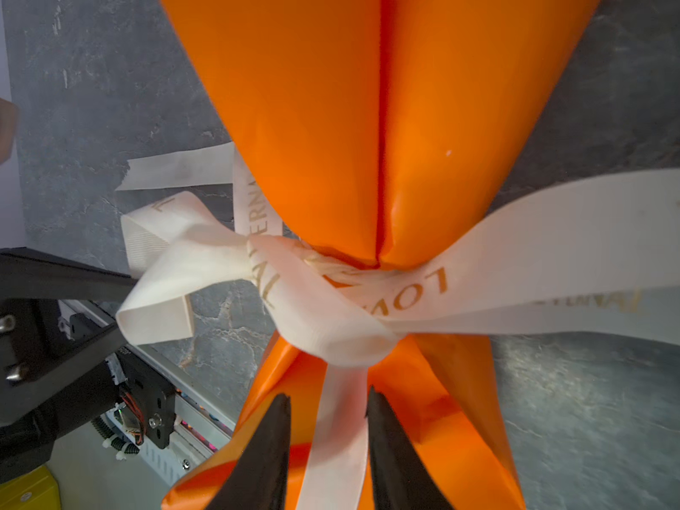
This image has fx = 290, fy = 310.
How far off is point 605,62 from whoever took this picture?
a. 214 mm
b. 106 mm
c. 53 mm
b
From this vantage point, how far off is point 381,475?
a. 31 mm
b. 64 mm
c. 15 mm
b
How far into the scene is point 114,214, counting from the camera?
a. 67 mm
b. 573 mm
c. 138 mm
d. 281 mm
d
